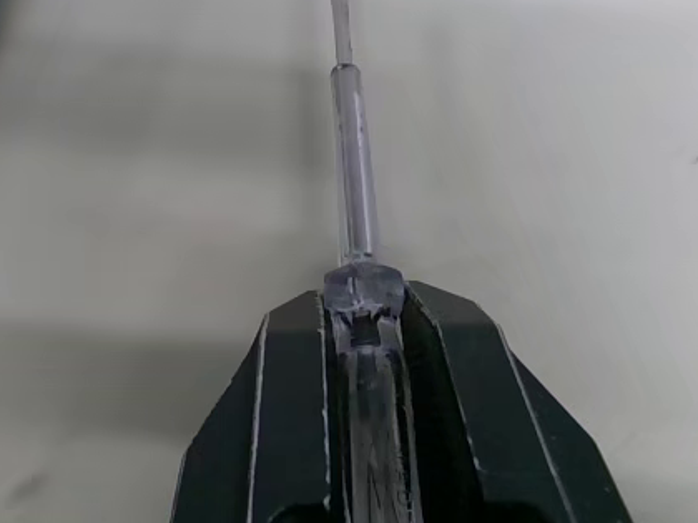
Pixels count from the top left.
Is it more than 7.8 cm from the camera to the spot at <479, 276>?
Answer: yes
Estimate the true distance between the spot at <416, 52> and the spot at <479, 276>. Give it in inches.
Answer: 1.9 in
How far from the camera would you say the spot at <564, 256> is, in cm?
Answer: 11.7 cm
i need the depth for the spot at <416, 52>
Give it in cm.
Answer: 13.3 cm
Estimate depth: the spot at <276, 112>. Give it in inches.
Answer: 4.9 in
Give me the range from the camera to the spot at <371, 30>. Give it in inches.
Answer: 5.3 in
